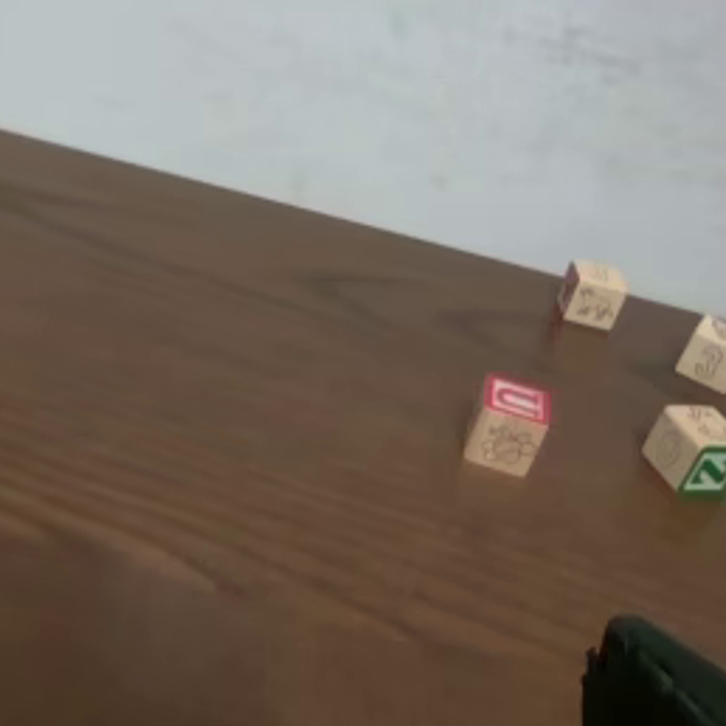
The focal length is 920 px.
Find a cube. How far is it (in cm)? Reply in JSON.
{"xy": [693, 448], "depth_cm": 41.9}
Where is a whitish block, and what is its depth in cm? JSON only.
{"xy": [507, 434], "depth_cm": 40.8}
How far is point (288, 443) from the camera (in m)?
0.41
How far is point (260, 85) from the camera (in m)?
0.59
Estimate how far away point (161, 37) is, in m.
0.58
